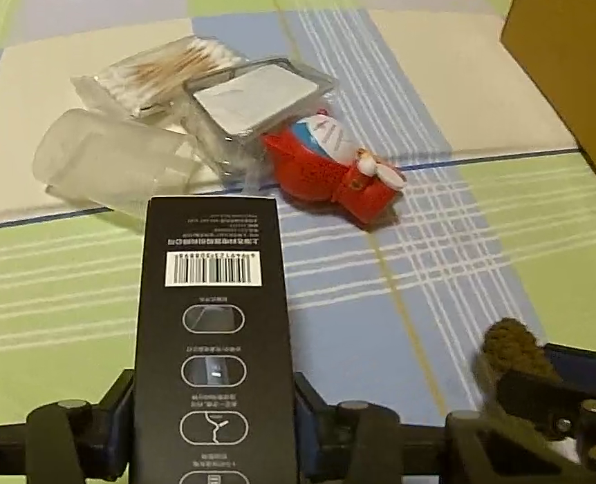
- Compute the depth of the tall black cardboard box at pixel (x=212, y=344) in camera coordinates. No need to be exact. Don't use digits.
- One hundred thirty-five millimetres.
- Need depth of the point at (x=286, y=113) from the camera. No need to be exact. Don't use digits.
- Two hundred fifty-nine millimetres.
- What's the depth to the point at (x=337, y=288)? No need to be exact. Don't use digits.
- Two hundred fifty millimetres.
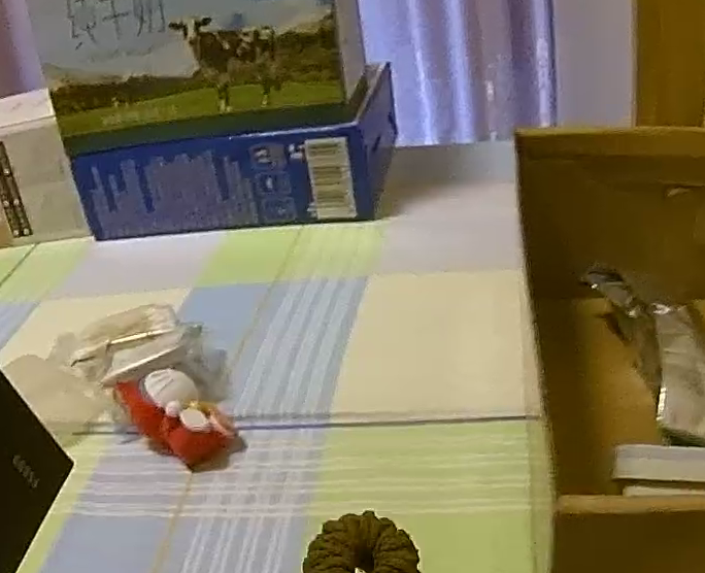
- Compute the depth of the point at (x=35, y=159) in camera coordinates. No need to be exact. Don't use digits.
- Seven hundred twelve millimetres.
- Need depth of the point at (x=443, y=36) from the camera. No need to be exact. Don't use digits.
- One thousand five hundred seventy-one millimetres.
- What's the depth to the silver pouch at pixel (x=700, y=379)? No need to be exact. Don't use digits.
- Three hundred sixty-seven millimetres.
